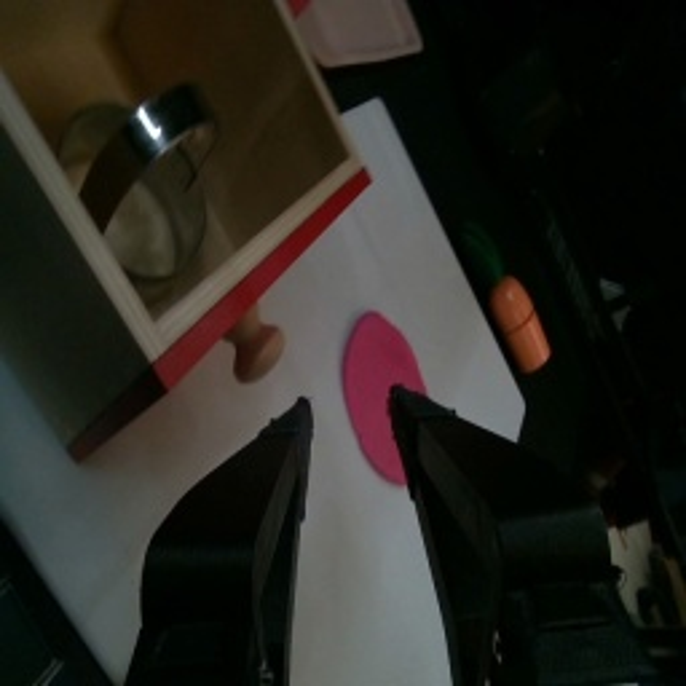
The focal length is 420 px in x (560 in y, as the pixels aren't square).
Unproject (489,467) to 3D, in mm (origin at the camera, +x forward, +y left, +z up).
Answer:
(88, -30, -19)

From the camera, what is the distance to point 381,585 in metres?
0.239

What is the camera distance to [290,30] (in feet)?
0.500

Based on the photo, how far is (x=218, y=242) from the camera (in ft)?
0.663

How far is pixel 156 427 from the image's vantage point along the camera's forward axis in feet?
0.588

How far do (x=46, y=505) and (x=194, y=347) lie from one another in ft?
0.323

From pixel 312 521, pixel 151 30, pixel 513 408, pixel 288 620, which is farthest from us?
pixel 513 408

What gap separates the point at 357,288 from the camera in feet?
0.948

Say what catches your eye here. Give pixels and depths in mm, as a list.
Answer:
- orange toy food (518, 320): 410 mm
- metal cutter (151, 164): 119 mm
- white board (443, 282): 370 mm
- dough (381, 432): 262 mm

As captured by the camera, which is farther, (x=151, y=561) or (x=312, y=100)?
(x=312, y=100)

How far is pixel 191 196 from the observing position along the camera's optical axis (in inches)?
6.49

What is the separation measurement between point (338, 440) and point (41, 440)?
14.2 cm

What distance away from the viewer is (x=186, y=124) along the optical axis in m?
0.123

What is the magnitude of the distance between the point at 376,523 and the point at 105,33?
0.765 feet

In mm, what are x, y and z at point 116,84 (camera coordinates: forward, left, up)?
(194, 108, 93)

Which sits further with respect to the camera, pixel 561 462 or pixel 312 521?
pixel 561 462

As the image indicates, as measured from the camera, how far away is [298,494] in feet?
0.400

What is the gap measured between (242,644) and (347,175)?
0.387 feet
